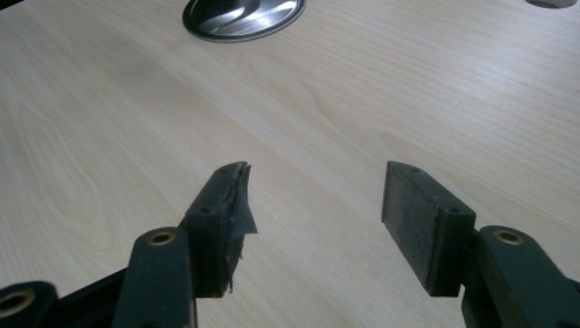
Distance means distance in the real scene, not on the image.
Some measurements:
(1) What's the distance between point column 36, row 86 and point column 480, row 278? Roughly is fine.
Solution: 40 centimeters.
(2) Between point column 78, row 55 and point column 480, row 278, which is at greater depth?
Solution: Point column 78, row 55.
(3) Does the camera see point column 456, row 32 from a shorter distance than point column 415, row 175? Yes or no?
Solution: No.
